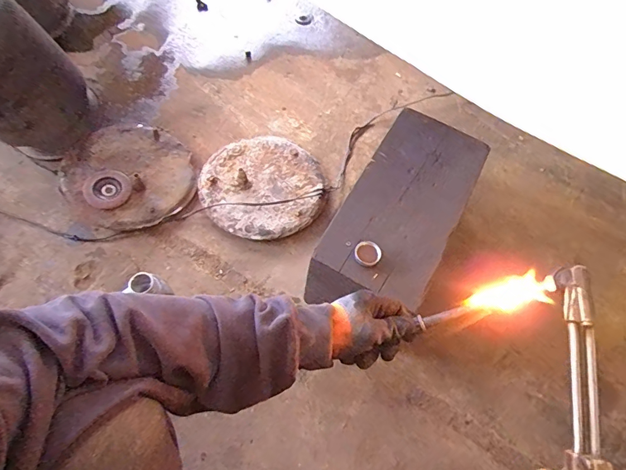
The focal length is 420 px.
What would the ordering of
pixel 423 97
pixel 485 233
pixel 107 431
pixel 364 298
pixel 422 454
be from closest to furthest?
pixel 107 431
pixel 364 298
pixel 422 454
pixel 485 233
pixel 423 97

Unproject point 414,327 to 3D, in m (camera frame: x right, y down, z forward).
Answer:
(0.123, 0.113, 0.513)

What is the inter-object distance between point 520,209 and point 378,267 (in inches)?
21.87

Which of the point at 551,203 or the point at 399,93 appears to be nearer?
the point at 551,203

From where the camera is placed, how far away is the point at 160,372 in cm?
39.5

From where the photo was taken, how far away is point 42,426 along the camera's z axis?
0.30 meters

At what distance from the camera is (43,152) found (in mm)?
1033

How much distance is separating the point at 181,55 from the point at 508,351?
1.19m

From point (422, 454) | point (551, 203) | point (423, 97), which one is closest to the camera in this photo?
point (422, 454)

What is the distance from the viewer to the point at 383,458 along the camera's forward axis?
75.3 cm

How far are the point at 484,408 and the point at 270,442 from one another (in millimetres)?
410

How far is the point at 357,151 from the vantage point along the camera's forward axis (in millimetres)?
1130

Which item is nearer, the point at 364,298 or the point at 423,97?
the point at 364,298

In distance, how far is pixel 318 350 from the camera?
0.47 meters

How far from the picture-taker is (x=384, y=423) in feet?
2.57

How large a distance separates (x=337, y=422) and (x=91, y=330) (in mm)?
553

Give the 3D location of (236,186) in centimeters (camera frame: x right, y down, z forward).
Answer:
(-18.2, -11.6, 100.1)

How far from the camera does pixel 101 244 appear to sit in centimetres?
94.5

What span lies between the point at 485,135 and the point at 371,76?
0.38 metres

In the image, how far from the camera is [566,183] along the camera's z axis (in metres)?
1.12

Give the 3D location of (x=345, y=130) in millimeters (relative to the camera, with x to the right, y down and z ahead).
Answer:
(88, -284, 1154)

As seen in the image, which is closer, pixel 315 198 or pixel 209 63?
pixel 315 198
